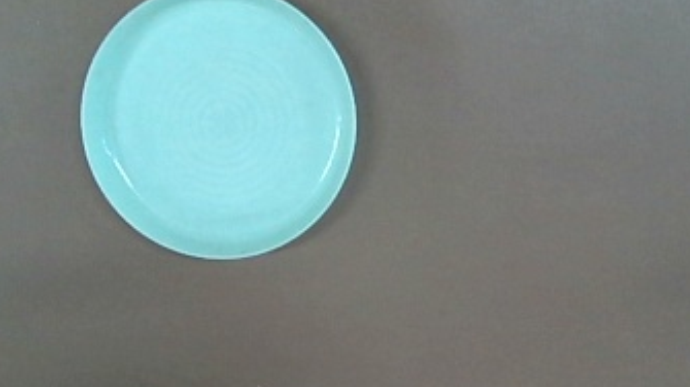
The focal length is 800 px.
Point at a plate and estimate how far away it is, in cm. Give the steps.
Pixel: (217, 95)
Opposite edges: (81, 121), (355, 121)
Apparent span = 355 − 81 = 274 px
Physical span ≈ 18.6 cm
Depth = focal length × physical span / apparent span = 800 × 18.6 / 274 = 54.3 cm
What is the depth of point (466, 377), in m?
0.578
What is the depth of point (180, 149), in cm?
55.1
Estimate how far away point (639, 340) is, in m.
0.574
